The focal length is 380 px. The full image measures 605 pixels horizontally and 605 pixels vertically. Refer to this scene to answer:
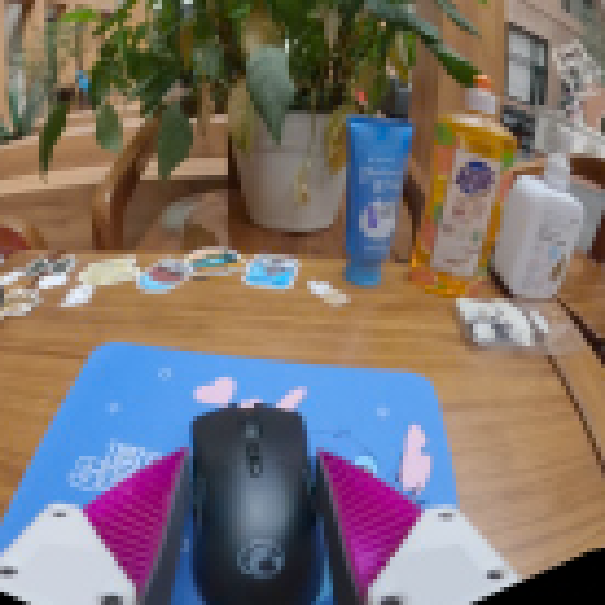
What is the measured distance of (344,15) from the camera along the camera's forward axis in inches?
19.55

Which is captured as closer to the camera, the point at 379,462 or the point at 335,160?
the point at 379,462

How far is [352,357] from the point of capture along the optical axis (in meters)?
0.29

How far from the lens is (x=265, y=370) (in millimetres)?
270

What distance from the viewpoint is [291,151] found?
684mm

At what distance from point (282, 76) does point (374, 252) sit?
336 millimetres

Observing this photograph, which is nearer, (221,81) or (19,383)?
(19,383)

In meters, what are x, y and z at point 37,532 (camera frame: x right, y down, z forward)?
(-0.071, 0.064, 0.072)

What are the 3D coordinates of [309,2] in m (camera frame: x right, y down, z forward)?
(0.041, -0.630, 0.619)

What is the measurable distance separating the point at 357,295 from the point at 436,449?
0.17m

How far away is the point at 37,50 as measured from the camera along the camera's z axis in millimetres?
3576

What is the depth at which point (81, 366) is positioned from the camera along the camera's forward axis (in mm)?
253

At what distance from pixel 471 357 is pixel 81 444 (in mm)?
303

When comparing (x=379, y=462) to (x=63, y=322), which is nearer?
(x=379, y=462)

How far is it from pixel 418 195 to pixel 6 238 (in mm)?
734

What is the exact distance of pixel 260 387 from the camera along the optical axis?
255mm

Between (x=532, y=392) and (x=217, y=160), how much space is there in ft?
4.64

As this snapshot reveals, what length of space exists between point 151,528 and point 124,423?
14.2 cm

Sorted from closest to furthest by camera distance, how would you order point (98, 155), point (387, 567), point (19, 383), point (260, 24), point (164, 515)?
point (387, 567) → point (164, 515) → point (19, 383) → point (260, 24) → point (98, 155)

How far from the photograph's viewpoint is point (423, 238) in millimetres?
361

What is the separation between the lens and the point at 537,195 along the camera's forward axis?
325 millimetres

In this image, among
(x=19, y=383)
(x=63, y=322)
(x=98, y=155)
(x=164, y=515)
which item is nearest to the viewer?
(x=164, y=515)

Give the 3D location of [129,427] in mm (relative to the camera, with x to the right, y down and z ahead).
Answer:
(-107, 78, 214)
